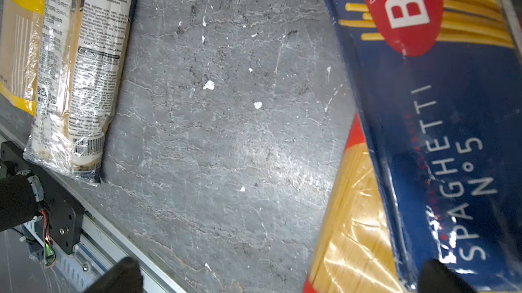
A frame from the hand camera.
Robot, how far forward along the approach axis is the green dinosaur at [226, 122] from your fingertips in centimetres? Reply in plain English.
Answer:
I'd need a view that shows the green dinosaur, and this one doesn't.
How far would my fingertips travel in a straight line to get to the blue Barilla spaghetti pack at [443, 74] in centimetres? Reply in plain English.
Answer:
It's 9.6 centimeters.
